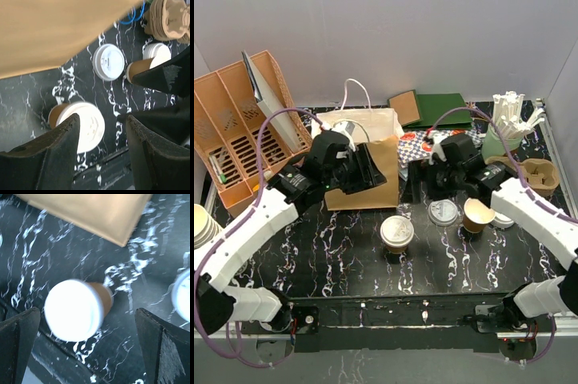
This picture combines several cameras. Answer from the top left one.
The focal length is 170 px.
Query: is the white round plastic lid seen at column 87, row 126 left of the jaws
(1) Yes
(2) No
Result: 1
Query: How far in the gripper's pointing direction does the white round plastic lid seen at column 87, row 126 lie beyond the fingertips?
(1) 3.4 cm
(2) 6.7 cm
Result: 2
